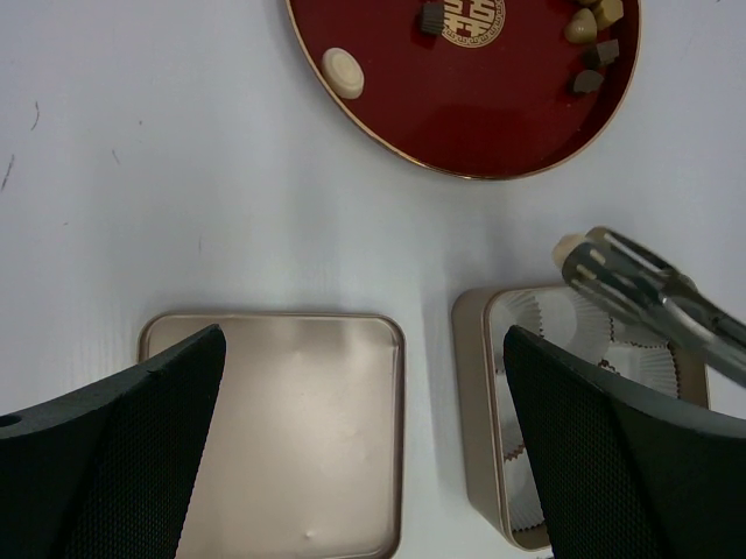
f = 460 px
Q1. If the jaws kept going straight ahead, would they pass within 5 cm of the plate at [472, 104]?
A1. No.

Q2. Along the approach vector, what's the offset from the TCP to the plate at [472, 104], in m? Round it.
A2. 0.26 m.

